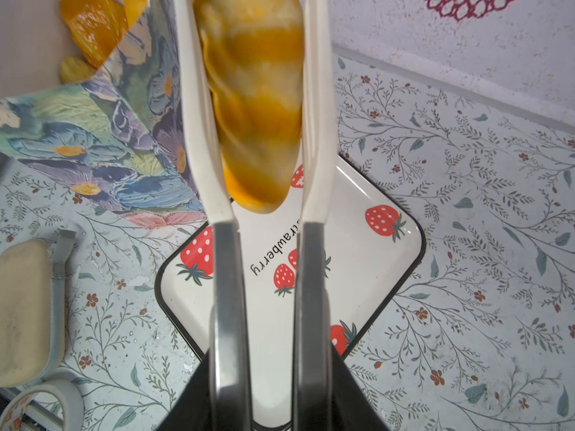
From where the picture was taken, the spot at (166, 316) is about 13.7 inches away.
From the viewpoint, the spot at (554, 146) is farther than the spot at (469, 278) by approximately 2.8 inches.
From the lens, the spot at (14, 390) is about 12.4 inches away.
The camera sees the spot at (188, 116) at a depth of 2.9 inches.
